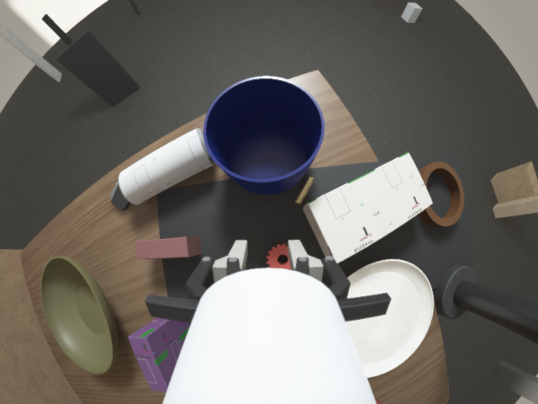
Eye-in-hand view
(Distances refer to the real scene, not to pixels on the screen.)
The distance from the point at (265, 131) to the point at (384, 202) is 18.0 centimeters.
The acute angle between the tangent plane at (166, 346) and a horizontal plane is 90°.
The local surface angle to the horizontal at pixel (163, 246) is 0°.
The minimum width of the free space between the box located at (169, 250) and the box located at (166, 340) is 7.4 centimeters.
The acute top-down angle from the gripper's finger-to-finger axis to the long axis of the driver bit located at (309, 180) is 59°.
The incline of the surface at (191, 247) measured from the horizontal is 89°.
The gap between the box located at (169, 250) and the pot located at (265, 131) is 8.3 centimeters.
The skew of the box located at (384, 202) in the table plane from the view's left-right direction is 25°.
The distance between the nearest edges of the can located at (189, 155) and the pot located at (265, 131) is 1.0 centimeters.
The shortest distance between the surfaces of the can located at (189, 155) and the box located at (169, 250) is 5.2 centimeters.
